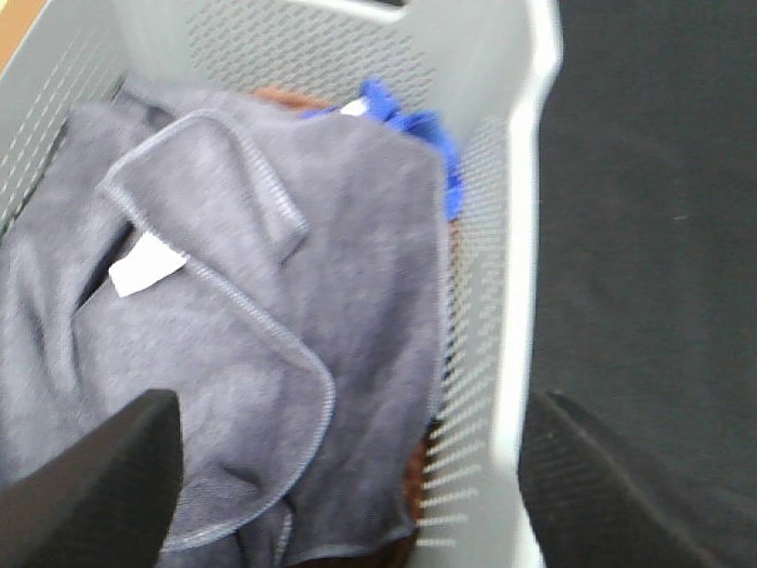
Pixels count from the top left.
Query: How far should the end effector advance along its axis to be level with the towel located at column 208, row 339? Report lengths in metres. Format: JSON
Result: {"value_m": 0.203}
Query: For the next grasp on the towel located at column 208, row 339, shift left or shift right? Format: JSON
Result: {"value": "left"}
